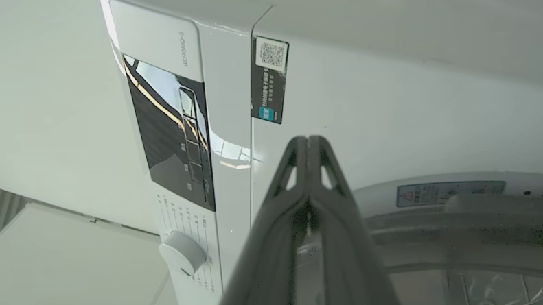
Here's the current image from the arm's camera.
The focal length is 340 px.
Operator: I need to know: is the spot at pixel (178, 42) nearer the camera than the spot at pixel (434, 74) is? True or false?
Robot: false
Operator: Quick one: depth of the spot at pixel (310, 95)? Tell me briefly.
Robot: 23.9 centimetres.
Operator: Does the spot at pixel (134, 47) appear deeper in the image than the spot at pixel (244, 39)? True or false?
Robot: true
